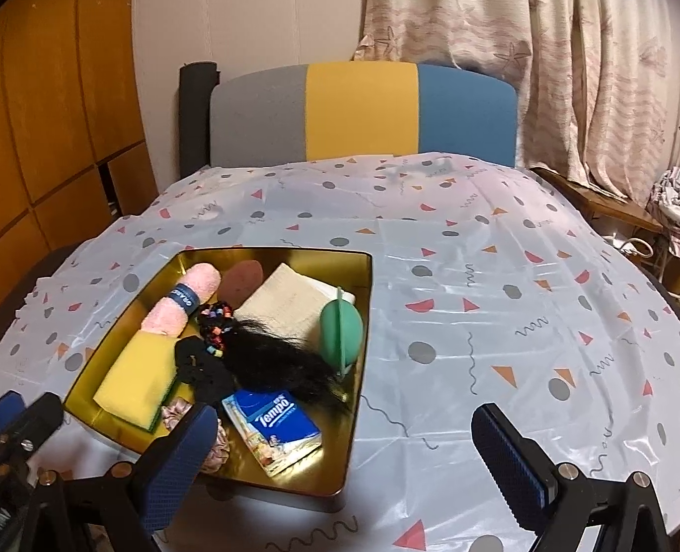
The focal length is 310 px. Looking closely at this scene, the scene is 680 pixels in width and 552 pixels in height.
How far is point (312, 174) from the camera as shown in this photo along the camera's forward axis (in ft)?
2.50

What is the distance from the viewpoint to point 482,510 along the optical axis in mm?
166

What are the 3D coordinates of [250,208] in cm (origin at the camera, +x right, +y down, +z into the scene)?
(-19.9, -15.4, 65.4)

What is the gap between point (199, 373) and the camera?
260 mm

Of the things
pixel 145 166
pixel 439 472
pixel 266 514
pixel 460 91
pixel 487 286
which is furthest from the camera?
pixel 145 166

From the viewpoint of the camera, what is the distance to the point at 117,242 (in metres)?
0.56

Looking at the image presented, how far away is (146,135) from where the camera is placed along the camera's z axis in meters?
1.23

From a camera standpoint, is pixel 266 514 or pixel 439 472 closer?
pixel 266 514

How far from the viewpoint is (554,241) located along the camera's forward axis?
0.50m

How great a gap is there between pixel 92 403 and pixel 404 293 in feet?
1.31

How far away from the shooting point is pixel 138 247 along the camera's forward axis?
0.54 m

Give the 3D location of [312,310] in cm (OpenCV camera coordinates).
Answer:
(-2.8, 3.5, 30.6)

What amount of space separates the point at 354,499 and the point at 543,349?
11.13 inches

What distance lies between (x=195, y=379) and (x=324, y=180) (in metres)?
0.58

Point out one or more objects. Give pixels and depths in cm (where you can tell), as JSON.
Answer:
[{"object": "gold tin", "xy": [355, 374]}, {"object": "blue tissue pack", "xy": [272, 433], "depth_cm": 20.1}, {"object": "pink towel roll", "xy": [183, 301], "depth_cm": 32.9}]

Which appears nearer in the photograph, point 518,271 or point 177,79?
point 518,271

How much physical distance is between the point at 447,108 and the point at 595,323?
85.5cm

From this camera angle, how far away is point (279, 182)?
69.7 cm
